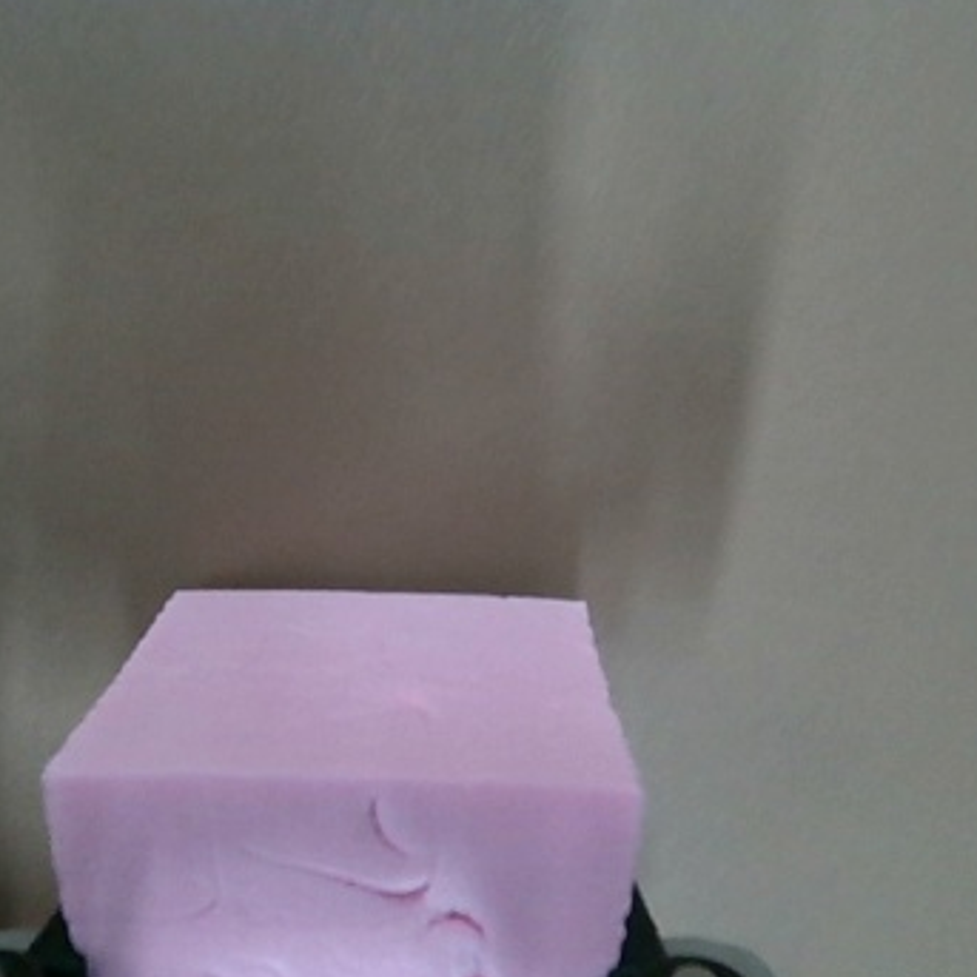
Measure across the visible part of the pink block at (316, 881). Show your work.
Real size ≈ 6.0 cm
Edge pixels: (61, 881), (630, 881)
Apparent size = 630 − 61 = 569 px
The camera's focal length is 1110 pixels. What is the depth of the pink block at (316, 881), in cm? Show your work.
Depth = focal length × real size ÷ apparent size = 1110 × 6.0 ÷ 569 = 11.7 cm
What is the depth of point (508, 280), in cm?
16.2
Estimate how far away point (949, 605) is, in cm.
18.1
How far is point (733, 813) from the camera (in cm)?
18.9
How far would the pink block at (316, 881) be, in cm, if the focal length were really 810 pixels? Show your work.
Depth = focal length × real size ÷ apparent size = 810 × 6.0 ÷ 569 = 8.5 cm
